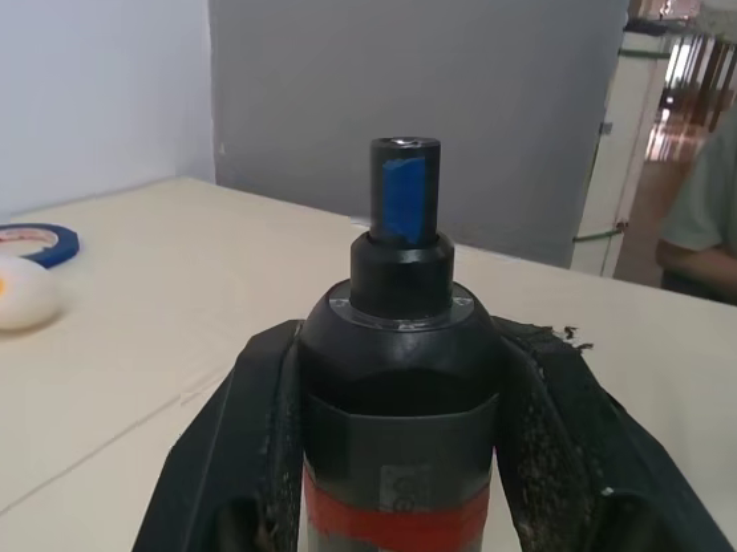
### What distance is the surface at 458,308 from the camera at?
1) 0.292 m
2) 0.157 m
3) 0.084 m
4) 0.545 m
3)

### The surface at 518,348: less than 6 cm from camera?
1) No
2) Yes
1)

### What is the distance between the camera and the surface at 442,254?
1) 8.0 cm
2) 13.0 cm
1)

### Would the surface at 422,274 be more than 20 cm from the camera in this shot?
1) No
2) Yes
1)

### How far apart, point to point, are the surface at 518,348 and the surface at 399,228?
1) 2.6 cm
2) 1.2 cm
1)

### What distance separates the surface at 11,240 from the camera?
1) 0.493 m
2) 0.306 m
1)

